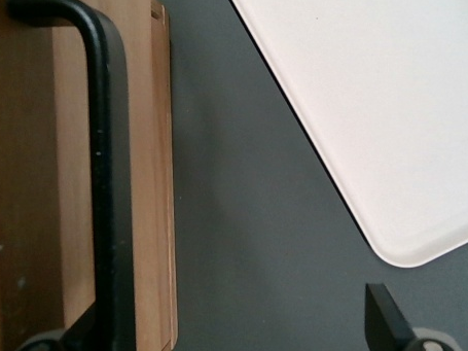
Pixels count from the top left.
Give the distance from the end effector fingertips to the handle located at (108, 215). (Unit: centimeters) 6.6 centimeters
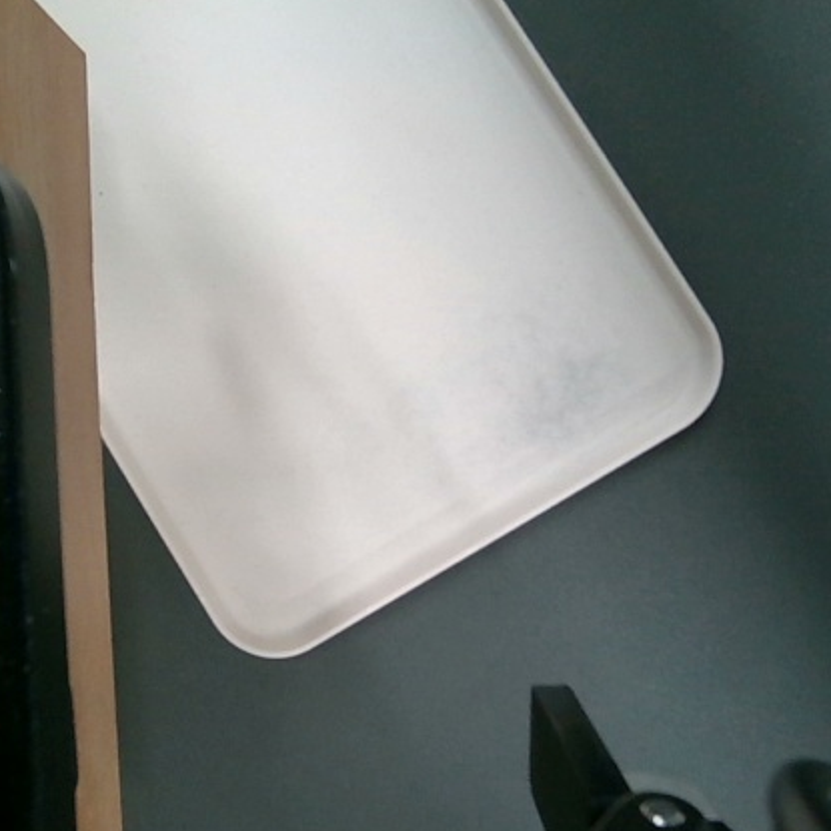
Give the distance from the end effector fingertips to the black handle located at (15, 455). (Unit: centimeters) 7.6 centimeters
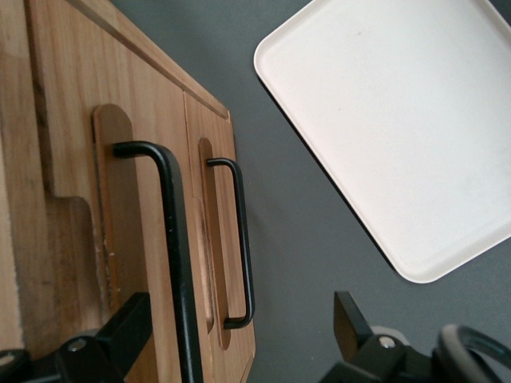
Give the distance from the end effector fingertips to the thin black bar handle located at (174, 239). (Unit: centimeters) 4.4 centimeters
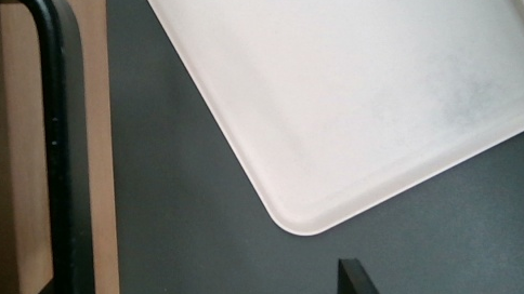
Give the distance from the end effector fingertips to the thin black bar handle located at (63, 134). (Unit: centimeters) 7.5 centimeters
